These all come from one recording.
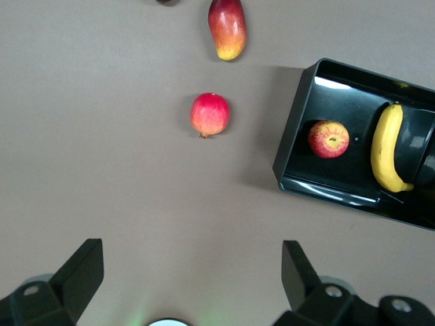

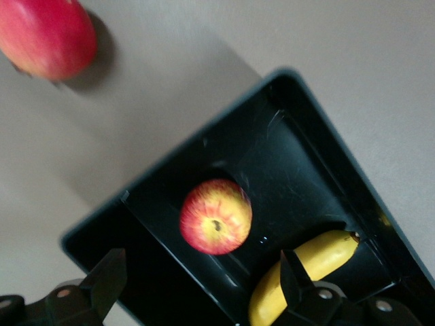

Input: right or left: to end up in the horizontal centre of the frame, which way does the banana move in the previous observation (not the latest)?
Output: Left.
